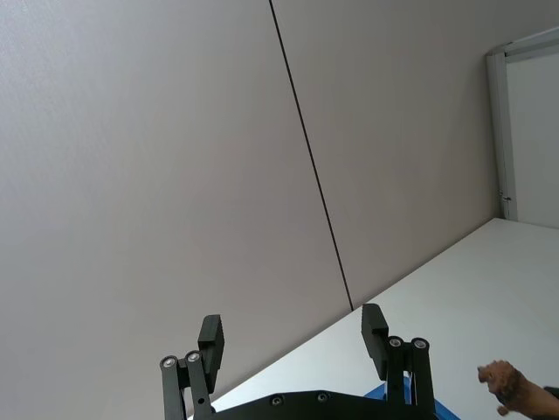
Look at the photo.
i need the depth for point (262, 311)
(Unit: cm) Number only.
53.5
distance point (262, 311) and point (425, 30)
(Unit: cm) Number only.
56.5
Depth to point (371, 262), please. (Unit: cm) Number only.
63.0
Which is farther out, point (425, 30) or point (122, 405)?
point (425, 30)
Give me the range from the camera to point (45, 233). (Unit: cm) Number only.
38.8
